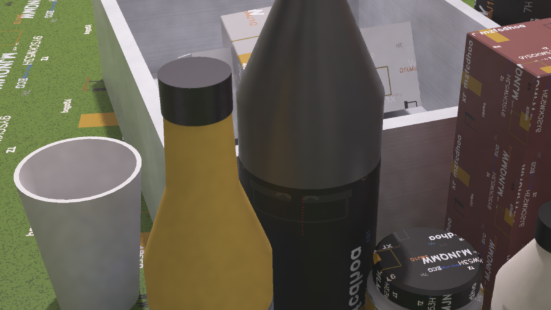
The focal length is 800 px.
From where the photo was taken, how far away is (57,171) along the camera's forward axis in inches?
21.08

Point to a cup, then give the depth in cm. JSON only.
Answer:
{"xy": [86, 228], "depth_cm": 48.4}

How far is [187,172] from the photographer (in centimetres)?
33.1

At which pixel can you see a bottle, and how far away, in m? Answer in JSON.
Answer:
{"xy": [203, 202], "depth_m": 0.337}

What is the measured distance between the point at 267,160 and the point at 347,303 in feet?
0.333

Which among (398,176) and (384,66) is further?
(384,66)

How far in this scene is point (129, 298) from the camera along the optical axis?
538 mm

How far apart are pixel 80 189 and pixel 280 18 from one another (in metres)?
0.235

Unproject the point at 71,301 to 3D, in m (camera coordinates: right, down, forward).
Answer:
(-0.134, 0.096, 0.524)

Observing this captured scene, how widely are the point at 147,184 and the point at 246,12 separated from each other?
0.184 metres

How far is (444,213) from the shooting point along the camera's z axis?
56.1cm

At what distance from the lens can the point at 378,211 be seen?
1.773 ft

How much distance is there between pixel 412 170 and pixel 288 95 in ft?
0.595

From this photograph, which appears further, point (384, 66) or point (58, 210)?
point (384, 66)

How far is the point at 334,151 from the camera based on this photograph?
15.21 inches

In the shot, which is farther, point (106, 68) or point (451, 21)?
point (106, 68)

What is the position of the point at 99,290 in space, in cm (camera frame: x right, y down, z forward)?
(-11.4, 8.7, 51.7)

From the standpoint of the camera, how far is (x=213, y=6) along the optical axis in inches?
33.35

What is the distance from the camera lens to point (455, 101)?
72.2cm
